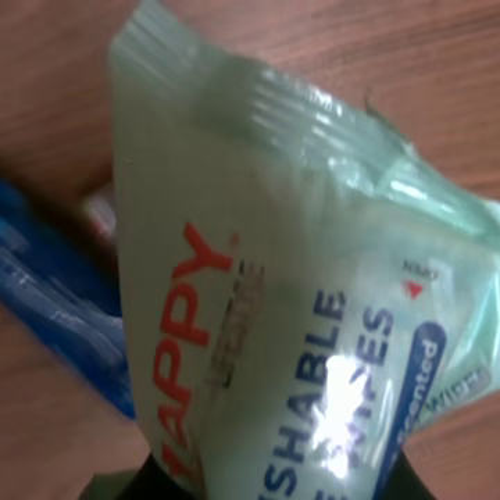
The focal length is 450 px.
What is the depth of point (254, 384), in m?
0.06
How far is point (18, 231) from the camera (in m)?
0.21
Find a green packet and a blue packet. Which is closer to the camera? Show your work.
Green packet: at (339, 317), depth ≈ 6.1 cm
Blue packet: at (49, 285), depth ≈ 21.6 cm
Depths: 6.1 < 21.6
Closer: green packet
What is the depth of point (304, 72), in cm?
24.8
